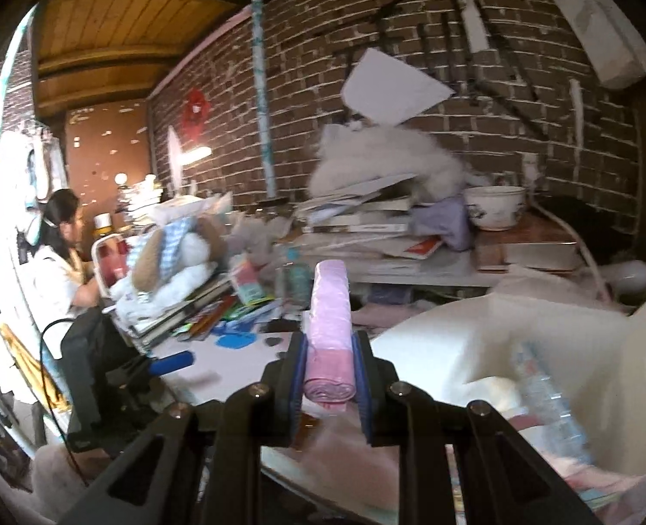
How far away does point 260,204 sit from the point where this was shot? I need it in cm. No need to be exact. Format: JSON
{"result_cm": 78}
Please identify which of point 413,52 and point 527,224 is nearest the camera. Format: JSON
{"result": "point 527,224"}
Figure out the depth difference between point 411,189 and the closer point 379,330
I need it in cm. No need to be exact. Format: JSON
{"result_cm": 12}
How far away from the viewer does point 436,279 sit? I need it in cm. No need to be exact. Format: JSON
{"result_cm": 38}
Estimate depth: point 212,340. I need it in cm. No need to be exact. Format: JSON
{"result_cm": 43}
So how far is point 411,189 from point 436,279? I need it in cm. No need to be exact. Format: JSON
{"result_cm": 23}
